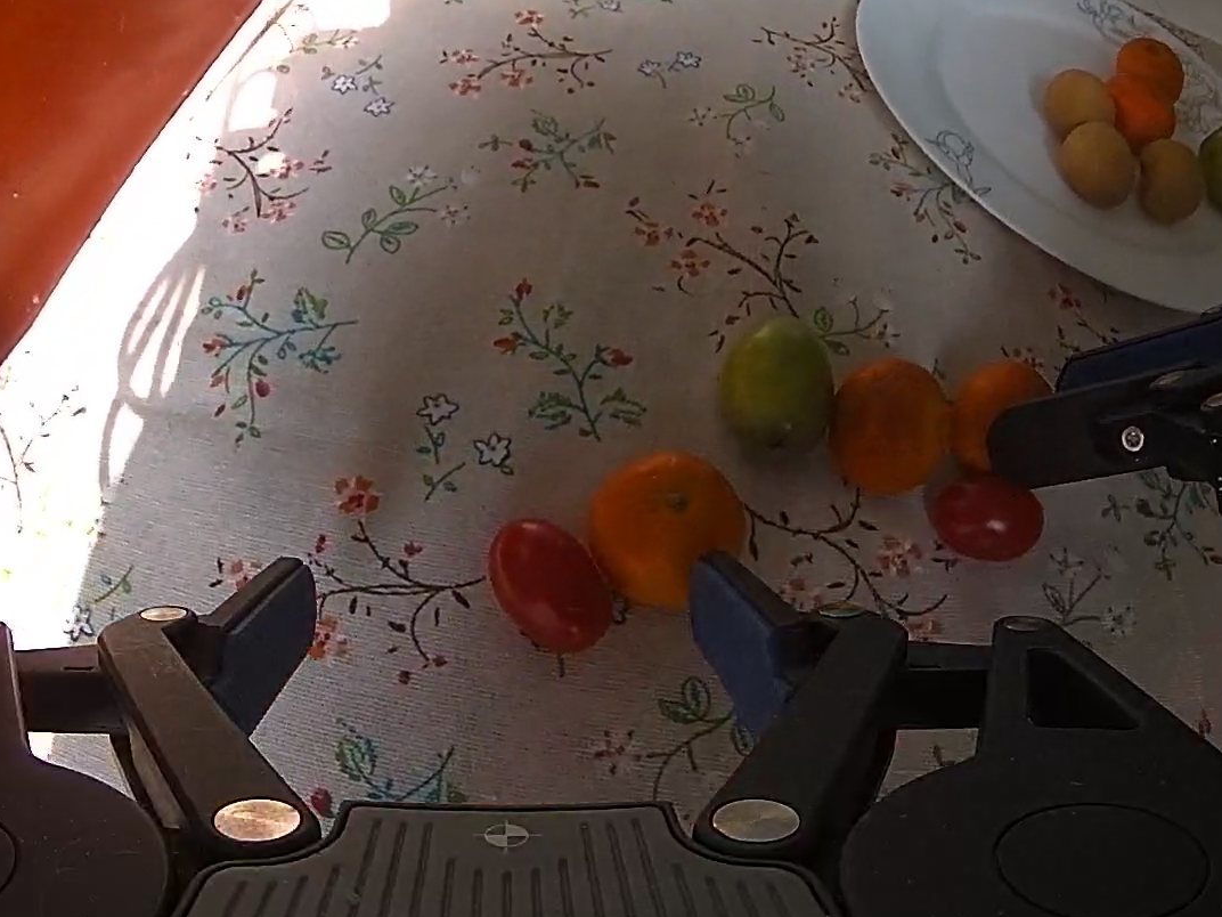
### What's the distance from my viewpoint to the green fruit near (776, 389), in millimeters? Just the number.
186

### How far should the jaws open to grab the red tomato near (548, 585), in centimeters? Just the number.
2.1

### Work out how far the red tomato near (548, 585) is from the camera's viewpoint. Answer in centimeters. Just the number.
16.7

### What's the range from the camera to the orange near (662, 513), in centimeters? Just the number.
16.6

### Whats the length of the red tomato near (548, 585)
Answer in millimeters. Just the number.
31

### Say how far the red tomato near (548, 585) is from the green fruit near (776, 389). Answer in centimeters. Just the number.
6.8

